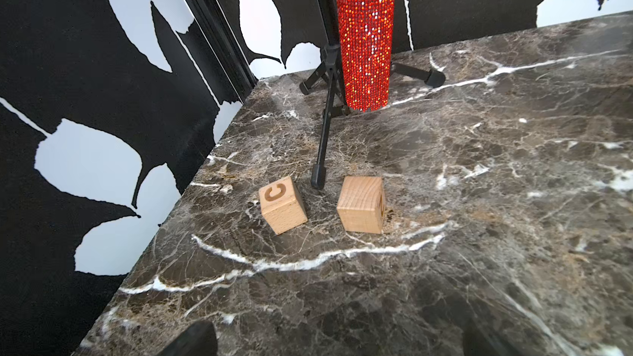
Input: What's the left-right and up-down distance between where the gripper is pointing and the marble?
Output: 15.6cm to the right, 1.4cm up.
Input: Along the gripper's pointing direction, would the marble lie beyond a 8cm advance?
Output: Yes.
